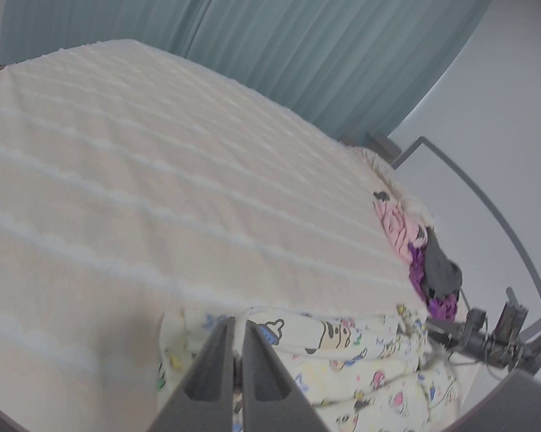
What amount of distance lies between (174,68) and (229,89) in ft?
0.74

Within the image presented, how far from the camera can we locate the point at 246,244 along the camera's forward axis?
0.23 m

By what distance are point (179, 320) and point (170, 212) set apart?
115 mm

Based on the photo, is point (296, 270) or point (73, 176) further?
point (296, 270)

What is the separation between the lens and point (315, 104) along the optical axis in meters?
1.37

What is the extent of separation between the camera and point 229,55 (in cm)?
103.1

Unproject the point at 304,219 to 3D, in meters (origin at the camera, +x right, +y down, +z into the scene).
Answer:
(0.059, 0.006, 0.354)

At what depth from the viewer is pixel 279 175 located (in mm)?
412

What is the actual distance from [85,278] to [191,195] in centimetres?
15.1

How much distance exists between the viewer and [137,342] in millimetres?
108

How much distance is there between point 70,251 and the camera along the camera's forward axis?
0.11 meters

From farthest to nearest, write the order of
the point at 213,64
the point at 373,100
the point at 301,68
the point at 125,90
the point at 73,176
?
the point at 373,100
the point at 301,68
the point at 213,64
the point at 125,90
the point at 73,176

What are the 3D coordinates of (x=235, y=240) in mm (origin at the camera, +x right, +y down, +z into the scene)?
(-40, 28, 230)

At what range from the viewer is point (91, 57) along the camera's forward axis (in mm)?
345

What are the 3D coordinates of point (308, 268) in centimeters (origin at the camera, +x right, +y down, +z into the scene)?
(5.3, 7.2, 27.5)

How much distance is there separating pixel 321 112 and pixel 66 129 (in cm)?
156.2

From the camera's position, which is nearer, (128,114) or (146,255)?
(146,255)

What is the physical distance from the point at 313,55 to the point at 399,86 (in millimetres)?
803

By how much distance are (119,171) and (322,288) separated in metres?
0.30

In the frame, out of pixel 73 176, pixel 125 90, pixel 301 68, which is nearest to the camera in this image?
pixel 73 176

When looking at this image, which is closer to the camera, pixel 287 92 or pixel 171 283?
pixel 171 283

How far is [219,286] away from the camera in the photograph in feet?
0.59

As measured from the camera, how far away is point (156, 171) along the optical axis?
0.23 metres
